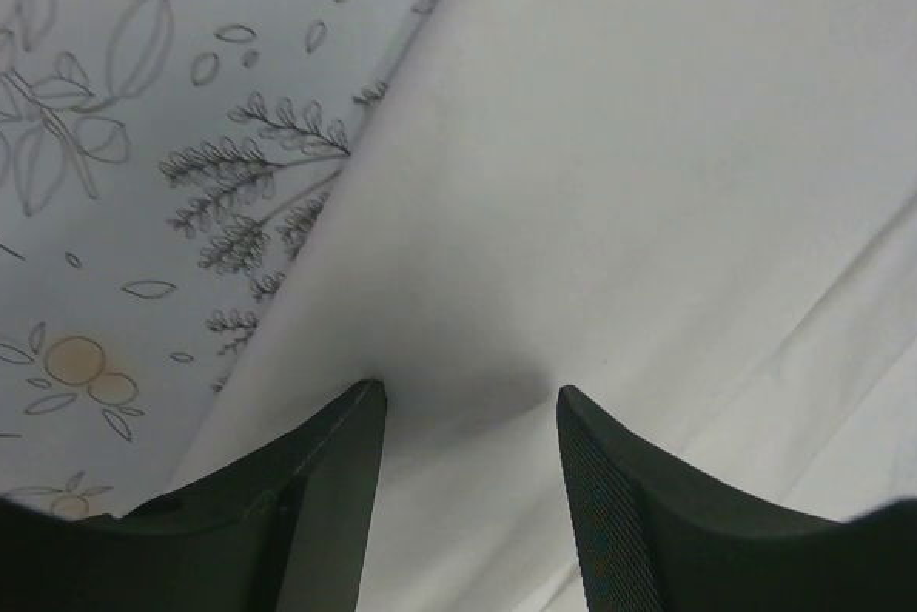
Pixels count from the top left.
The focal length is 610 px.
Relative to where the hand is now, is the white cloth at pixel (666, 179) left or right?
right

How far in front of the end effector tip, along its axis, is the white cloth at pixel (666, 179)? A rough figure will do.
37mm

